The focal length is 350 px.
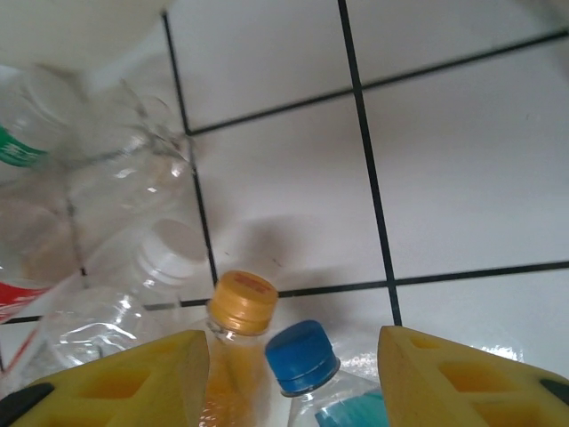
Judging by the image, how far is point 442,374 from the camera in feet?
0.214

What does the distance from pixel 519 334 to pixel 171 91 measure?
22.5 cm

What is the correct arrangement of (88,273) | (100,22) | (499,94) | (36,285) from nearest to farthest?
1. (499,94)
2. (100,22)
3. (36,285)
4. (88,273)

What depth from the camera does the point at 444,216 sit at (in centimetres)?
17.0

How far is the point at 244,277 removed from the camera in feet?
0.559

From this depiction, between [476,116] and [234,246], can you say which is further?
[234,246]

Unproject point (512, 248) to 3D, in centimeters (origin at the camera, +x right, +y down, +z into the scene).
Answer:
(10.7, 1.5, 16.3)

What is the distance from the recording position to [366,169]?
17.9cm

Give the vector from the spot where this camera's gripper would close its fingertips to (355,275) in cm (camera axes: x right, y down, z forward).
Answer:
(3.5, -0.4, 9.2)

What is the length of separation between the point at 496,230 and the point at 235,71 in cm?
15.7

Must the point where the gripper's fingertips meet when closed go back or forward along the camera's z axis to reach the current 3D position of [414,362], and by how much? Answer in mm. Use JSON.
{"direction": "back", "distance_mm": 24}

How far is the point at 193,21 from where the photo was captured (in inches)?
7.83

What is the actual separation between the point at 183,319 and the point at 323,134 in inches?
5.52

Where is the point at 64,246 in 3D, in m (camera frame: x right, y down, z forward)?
(-0.152, 0.020, 0.241)

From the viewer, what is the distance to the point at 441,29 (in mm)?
163

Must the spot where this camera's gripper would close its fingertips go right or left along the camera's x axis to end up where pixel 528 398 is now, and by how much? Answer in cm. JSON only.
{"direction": "right", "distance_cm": 3.8}

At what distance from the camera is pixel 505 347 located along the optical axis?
0.549ft

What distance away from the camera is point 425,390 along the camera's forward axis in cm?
6.3

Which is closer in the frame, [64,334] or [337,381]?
[64,334]

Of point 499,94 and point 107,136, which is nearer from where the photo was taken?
point 499,94

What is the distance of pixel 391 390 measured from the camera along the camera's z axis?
8.2 centimetres

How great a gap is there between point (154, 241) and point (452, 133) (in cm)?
15.1

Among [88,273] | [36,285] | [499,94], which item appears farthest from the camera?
[88,273]

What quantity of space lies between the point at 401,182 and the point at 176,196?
12.9 cm

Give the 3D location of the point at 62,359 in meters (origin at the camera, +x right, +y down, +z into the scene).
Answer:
(-0.108, 0.069, 0.169)

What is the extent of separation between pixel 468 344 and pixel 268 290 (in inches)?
4.05

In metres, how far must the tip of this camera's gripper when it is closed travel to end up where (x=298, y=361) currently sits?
0.070
